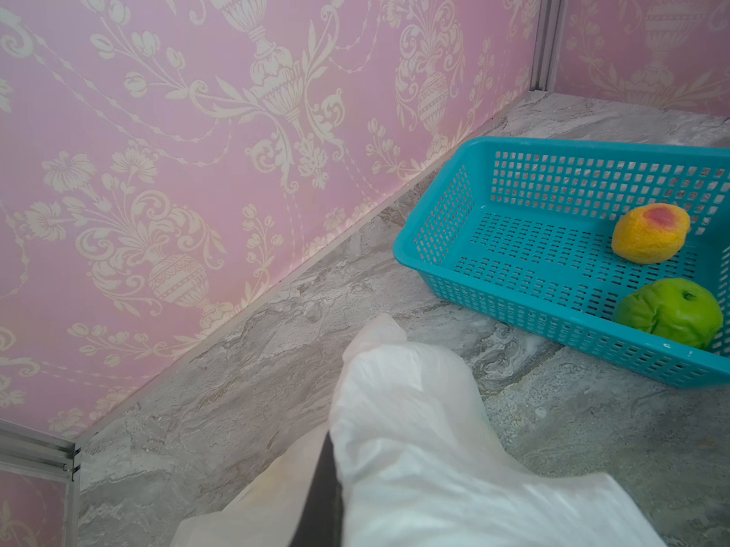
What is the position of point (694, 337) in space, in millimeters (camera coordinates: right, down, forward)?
(310, 56, 312)

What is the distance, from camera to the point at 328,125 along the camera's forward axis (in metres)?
0.512

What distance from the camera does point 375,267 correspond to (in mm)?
544

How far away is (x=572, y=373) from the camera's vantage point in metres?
0.366

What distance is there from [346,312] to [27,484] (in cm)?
54.0

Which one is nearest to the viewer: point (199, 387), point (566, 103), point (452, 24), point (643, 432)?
point (643, 432)

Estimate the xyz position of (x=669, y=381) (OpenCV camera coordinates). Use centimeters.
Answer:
(30.5, 10.2, 33.2)

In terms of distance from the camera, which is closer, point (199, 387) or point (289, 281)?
point (199, 387)

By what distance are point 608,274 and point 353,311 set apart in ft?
1.166

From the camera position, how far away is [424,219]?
17.77 inches

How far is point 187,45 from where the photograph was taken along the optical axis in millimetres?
352

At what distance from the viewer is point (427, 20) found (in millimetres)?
531

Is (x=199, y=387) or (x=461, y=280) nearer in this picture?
(x=461, y=280)

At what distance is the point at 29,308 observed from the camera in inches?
14.88

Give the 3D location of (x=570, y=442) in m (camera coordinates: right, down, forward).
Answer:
(0.207, 0.160, 0.327)

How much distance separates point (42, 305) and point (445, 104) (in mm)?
758

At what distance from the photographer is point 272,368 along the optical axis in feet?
1.541

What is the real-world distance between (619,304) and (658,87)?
551mm

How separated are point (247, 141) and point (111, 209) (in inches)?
7.94

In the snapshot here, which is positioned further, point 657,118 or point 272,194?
point 657,118

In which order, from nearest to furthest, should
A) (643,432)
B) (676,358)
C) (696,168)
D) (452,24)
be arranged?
(676,358)
(643,432)
(696,168)
(452,24)

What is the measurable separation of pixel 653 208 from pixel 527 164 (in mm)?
162

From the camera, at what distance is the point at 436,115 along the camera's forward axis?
2.131 feet
